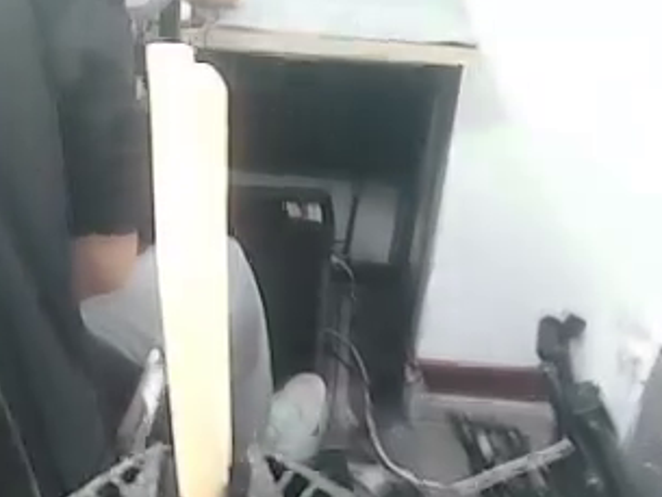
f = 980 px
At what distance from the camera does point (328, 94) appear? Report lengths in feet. 4.2
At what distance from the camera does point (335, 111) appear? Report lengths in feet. 4.2
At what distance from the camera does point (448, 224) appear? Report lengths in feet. 4.4
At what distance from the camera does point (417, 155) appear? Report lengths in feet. 4.3
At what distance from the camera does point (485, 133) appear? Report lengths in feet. 4.3
